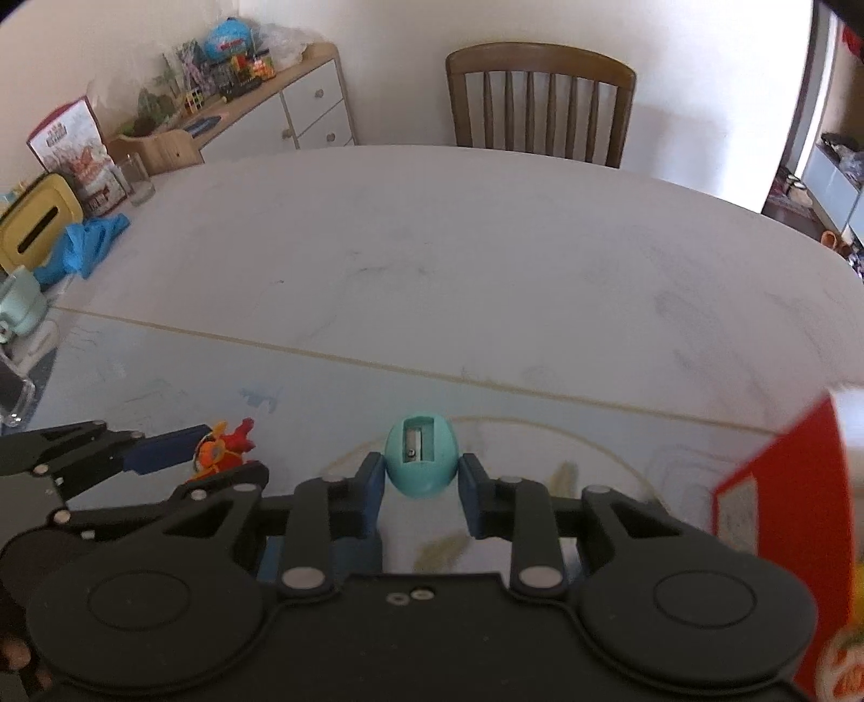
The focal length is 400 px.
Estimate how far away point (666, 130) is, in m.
0.780
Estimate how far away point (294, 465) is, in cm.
21.9
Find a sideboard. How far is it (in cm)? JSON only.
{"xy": [292, 103], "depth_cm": 72.0}
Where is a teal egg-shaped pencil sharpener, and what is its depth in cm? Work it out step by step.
Pixel: (422, 459)
Edge pixels: (413, 415), (430, 497)
Apparent span = √((430 - 413)² + (497 - 415)²) = 84 px
True span ≈ 3.1 cm
Distance = focal length · true span / apparent span = 400 · 3.1 / 84 = 14.8 cm
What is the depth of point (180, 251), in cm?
36.7
